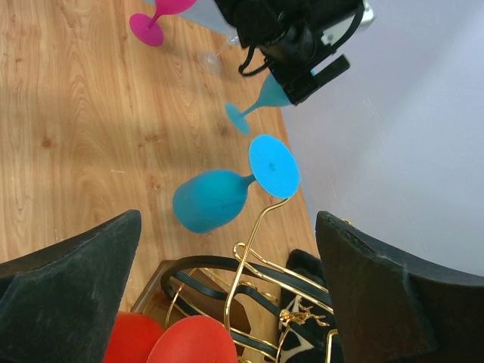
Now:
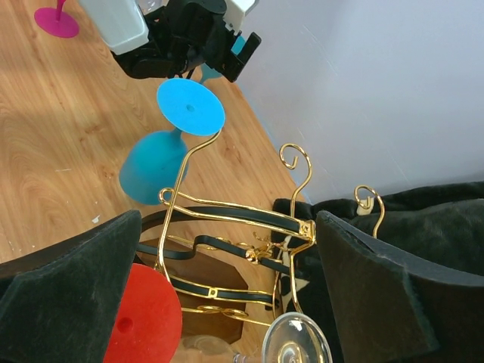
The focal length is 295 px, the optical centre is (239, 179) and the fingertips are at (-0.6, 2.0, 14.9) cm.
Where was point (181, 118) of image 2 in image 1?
[263, 174]
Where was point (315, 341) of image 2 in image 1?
out of view
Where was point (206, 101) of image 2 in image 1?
[286, 164]
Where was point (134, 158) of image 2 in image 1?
[196, 187]
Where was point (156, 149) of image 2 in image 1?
[223, 188]
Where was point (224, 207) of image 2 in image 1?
[280, 272]
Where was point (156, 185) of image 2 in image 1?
[212, 221]
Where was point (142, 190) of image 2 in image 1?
[195, 219]
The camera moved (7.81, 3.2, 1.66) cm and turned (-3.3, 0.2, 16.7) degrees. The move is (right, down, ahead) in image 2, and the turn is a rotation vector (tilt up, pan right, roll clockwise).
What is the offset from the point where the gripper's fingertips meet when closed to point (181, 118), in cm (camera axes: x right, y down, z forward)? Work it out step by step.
Match in image 1: (263, 174)
Lens distortion: small
Corrected for the turn = (263, 174) rotated by (3.3, -0.2, -16.7) degrees = (257, 151)
Shift in x = 257 − 181 = 76 px
Pixels from centre = 257 − 239 = 18 px
Depth = (focal length × move right − pixels from centre × move ahead) ÷ shift = (295 × 7.81 − 18 × 1.66) ÷ 76 = (2303.95 − 29.88) ÷ 76 = 2274.07 ÷ 76 = 29.9 cm
Right of the camera = (x − centre x) × depth ÷ focal length = (181 − 239) × 29.9 ÷ 295 = -5.9 cm
Down from the camera = (y − centre y) × depth ÷ focal length = (118 − 179) × 29.9 ÷ 295 = -6.2 cm
From the fingertips = (right, down, depth) − fingertips = (-5.9, -6.2, 29.9) − (-0.6, 2.0, 14.9) = (-5.3, -8.2, 15.0) cm
Between the fingers? no
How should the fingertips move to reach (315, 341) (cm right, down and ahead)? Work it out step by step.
Match in image 1: out of view, so can't triangulate
Depth ≈ 23.1 cm
Right of the camera = (x − centre x) × depth ÷ focal length = (315 − 239) × 23.1 ÷ 295 = 6.0 cm
Down from the camera = (y − centre y) × depth ÷ focal length = (341 − 179) × 23.1 ÷ 295 = 12.7 cm
From the fingertips = (right, down, depth) − fingertips = (6.0, 12.7, 23.1) − (-0.6, 2.0, 14.9) = (6.6, 10.7, 8.2) cm
Between the fingers? no
